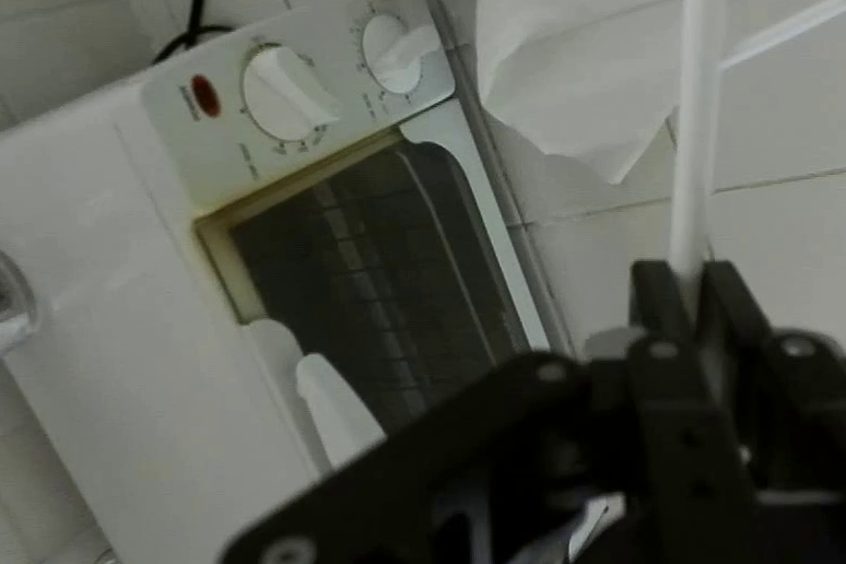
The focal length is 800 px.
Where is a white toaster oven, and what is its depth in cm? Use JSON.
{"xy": [241, 212], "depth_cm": 32.9}
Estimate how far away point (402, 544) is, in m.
0.088
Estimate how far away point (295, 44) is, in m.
0.353
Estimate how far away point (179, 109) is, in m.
0.309
